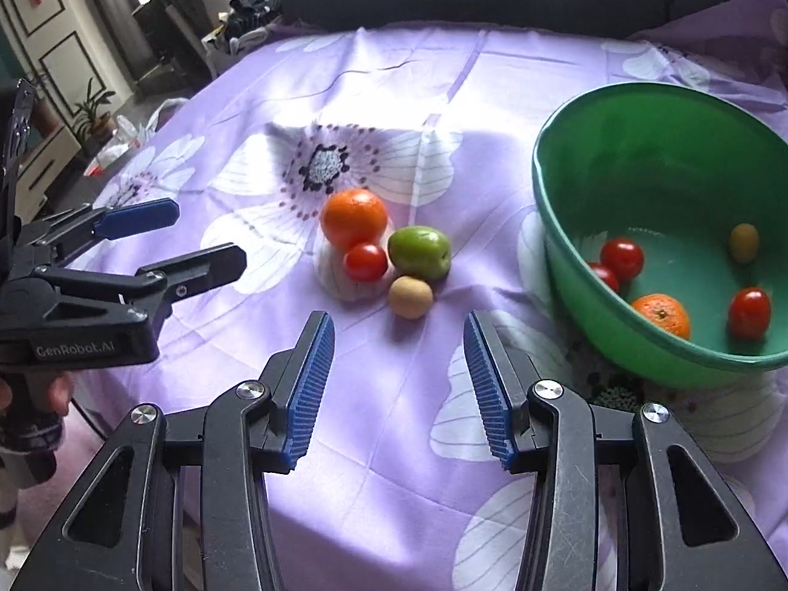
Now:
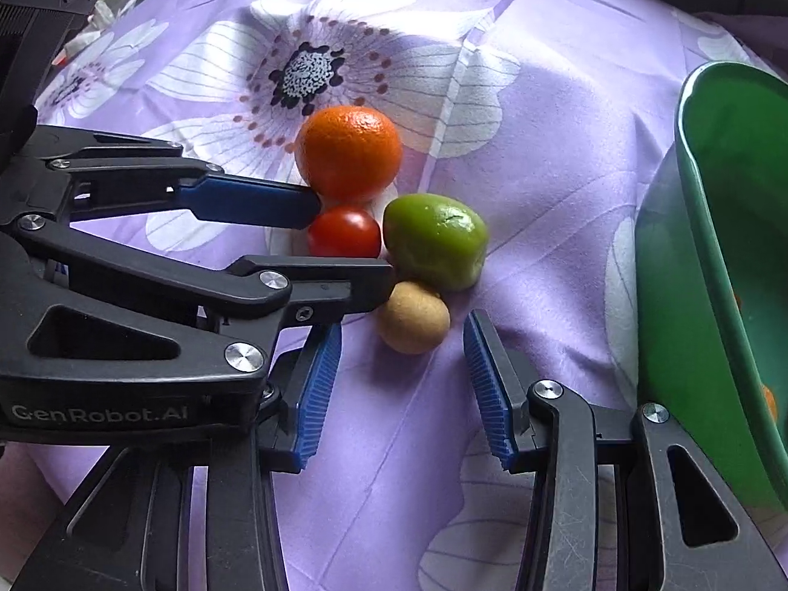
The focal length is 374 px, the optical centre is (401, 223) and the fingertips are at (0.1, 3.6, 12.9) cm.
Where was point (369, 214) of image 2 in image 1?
[378, 245]
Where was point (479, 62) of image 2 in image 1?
[436, 139]
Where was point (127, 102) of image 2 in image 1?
[196, 200]
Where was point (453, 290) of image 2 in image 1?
[434, 277]
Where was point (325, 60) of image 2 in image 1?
[335, 155]
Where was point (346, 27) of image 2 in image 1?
[346, 130]
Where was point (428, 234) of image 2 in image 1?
[412, 247]
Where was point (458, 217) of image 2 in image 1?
[428, 235]
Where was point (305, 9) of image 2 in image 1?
[315, 120]
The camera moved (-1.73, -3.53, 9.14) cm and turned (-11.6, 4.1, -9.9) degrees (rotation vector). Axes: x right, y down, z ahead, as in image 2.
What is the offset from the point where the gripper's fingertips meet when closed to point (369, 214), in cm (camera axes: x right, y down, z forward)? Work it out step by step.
Same point in image 1: (378, 245)
Lens distortion: small
With the camera's turn undone = (378, 245) rotated by (11.6, -4.1, 9.9) degrees = (354, 162)
Disparity in y = 162 − 214 = -52 px
Pixels from centre = 162 − 223 = -61 px
Depth = (focal length × move down − pixels from centre × move ahead) / disparity = (374 × (-3.53) − (-61) × 9.14) / (-52) = (-1320.22 − (-557.54)) / (-52) = -762.68 / (-52) = 14.7 cm
Right of the camera = (x − centre x) × depth / focal length = (369 − 401) × 14.7 / 374 = -1.3 cm
Down from the camera = (y − centre y) × depth / focal length = (214 − 223) × 14.7 / 374 = -0.4 cm
From the fingertips = (right, down, depth) − fingertips = (-1.3, -0.4, 14.7) − (0.1, 3.6, 12.9) = (-1.4, -4.0, 1.8) cm
If I closed now, would that point be between the fingertips? no
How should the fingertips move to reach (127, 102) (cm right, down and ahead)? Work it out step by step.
Same point in image 1: (196, 200)
Lens distortion: too large to triangulate
Depth ≈ 18.6 cm
Right of the camera ≈ -17.9 cm
Down from the camera ≈ -7.9 cm
From the fingertips = (right, down, depth) − fingertips = (-17.9, -7.9, 18.6) − (0.1, 3.6, 12.9) = (-18.0, -11.5, 5.7) cm
If I closed now, would that point be between the fingertips? no
